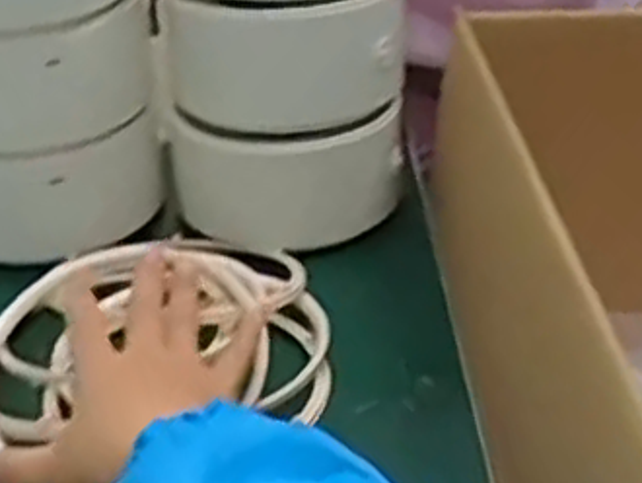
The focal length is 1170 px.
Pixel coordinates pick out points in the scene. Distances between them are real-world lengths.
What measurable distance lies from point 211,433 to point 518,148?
0.203 m

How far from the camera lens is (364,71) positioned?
2.101 ft

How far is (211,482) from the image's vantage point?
37.4cm

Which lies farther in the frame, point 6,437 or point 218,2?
point 218,2

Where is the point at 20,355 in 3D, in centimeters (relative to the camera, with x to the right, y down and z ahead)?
(-14.6, 5.5, 58.0)

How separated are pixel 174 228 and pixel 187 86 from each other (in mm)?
102

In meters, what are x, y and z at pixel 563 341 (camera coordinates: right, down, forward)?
(0.091, 0.037, 0.436)

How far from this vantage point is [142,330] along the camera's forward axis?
522 millimetres

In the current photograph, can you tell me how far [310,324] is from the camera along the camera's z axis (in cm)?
61.6

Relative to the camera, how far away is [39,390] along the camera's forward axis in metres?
0.568

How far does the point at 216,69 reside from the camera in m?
0.663

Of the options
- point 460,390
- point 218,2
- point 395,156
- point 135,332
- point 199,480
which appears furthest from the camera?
point 395,156

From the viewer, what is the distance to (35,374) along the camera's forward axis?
1.861ft

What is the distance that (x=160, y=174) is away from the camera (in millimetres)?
737

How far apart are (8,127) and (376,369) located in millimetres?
241

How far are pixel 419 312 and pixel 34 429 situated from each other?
0.215m

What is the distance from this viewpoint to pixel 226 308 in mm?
581

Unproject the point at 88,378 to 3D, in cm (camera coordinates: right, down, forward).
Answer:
(-9.7, 5.7, 49.7)

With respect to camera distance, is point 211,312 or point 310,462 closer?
point 310,462

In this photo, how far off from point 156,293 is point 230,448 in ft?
0.550

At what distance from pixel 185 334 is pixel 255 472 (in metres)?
0.151

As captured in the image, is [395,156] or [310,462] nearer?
[310,462]

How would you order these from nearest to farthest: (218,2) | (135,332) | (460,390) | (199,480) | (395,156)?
(199,480)
(135,332)
(460,390)
(218,2)
(395,156)
